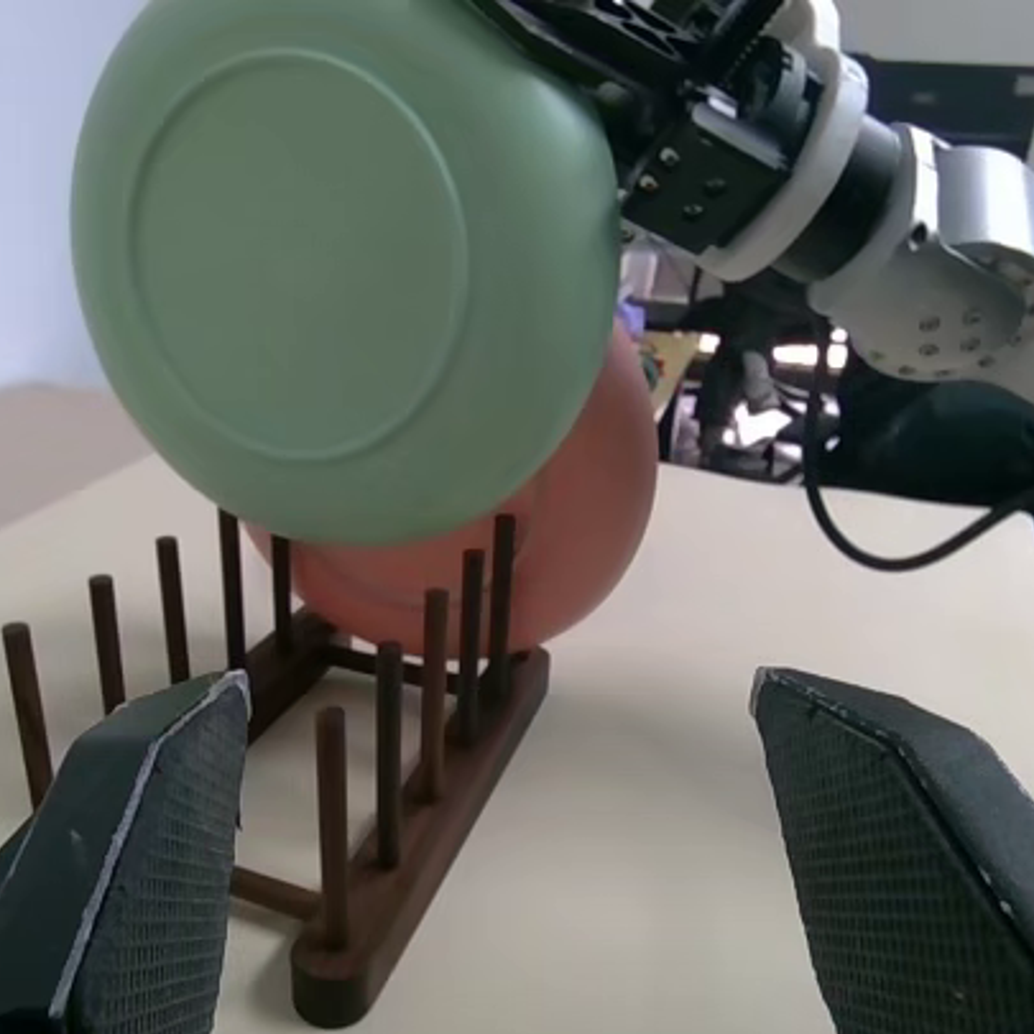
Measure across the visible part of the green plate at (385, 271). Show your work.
True size ≈ 15.6 cm
Edges: (77, 271), (616, 271)
Size in the image = 616 - 77 = 539 px
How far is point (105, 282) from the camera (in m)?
0.29
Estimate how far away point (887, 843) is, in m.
0.08
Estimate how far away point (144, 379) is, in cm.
30.2
